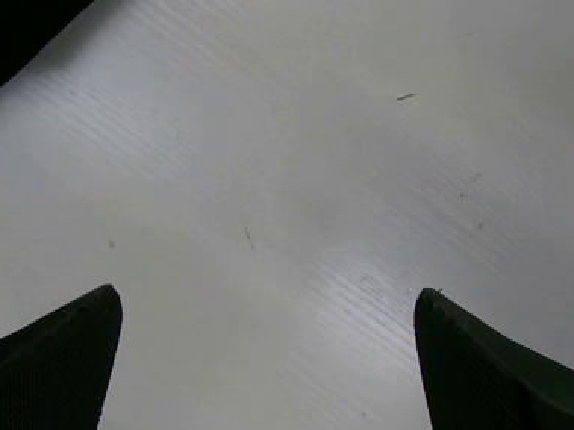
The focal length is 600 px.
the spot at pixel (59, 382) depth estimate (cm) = 11.0
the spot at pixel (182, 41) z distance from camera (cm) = 25.5
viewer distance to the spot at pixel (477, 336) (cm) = 10.8
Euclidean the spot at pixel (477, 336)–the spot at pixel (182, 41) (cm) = 19.3
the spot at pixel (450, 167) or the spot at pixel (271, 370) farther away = spot at pixel (271, 370)
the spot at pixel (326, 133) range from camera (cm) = 26.0
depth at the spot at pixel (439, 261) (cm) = 27.4
